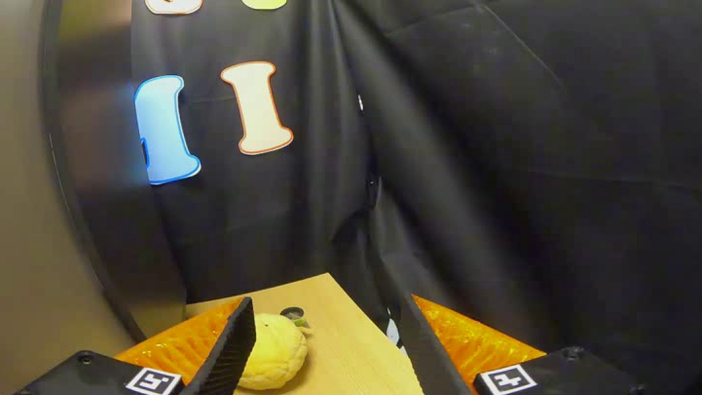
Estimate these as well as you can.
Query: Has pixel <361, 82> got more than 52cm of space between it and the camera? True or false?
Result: true
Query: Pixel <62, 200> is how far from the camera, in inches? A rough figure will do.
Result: 8in
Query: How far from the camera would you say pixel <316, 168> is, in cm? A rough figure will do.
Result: 96cm
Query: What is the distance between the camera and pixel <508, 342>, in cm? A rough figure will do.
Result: 10cm
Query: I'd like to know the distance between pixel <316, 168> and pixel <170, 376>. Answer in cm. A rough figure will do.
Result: 91cm
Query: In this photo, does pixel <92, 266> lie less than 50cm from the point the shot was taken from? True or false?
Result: true
